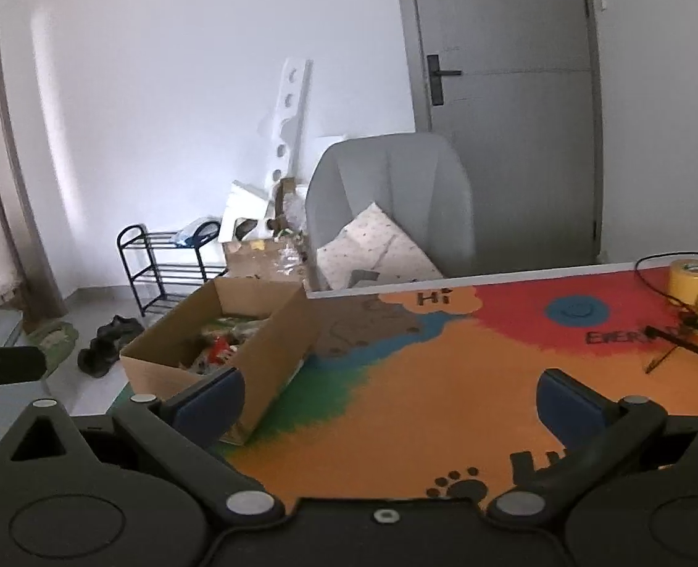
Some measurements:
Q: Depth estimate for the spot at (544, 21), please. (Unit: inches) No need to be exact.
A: Around 65 inches
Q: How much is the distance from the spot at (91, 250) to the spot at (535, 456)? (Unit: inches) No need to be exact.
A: Around 115 inches
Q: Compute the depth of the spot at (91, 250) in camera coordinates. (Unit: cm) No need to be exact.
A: Around 264 centimeters
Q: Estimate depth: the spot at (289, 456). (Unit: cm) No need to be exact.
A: Around 45 centimeters
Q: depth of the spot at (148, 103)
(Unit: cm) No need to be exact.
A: Around 214 centimeters
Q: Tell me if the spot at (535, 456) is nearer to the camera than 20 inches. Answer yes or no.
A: Yes
